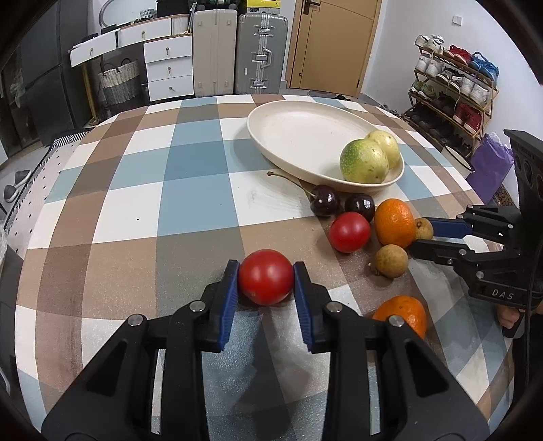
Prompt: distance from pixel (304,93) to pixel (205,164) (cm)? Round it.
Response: 234 cm.

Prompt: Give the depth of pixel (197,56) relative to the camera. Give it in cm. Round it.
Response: 127 cm.

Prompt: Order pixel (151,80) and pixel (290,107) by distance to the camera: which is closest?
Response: Pixel (290,107).

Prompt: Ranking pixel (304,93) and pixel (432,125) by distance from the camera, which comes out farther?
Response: Pixel (304,93).

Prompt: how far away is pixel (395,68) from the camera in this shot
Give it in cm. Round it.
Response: 164 cm.

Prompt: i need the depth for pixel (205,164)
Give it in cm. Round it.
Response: 25 cm.

